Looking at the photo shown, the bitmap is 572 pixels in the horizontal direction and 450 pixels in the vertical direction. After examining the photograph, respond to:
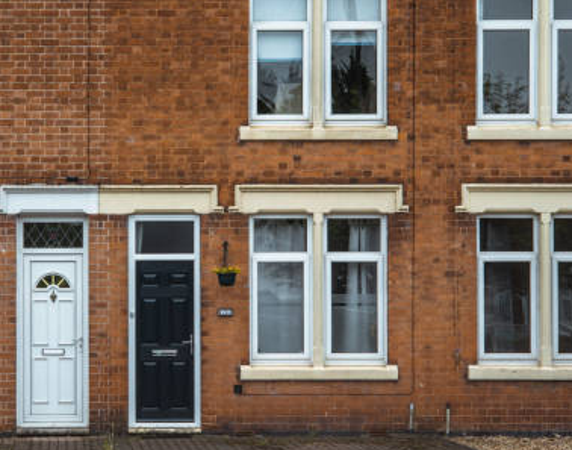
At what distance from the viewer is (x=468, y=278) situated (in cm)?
1567

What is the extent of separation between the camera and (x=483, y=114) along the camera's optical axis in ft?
52.0

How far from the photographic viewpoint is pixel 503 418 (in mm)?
15605

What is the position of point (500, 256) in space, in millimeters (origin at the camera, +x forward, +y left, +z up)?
(15789, -2920, -434)

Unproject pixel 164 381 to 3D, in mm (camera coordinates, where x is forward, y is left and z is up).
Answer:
(15271, 1631, -2088)

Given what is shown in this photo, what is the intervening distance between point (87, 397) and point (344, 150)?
15.7 ft

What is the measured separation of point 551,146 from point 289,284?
4010mm

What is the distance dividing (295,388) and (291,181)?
9.13 feet

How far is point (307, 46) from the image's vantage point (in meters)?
15.6

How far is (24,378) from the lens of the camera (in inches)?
595

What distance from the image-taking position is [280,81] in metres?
15.7

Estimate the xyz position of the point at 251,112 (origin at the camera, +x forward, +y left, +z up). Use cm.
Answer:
(1551, 46, 152)

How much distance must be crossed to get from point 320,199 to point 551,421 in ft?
14.2

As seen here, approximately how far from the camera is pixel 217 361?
1529cm

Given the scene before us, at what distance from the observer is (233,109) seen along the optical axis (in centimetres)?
1539

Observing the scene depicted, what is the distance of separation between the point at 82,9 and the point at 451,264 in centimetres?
604

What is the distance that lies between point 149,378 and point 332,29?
17.5 feet

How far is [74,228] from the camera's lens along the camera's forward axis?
15281mm
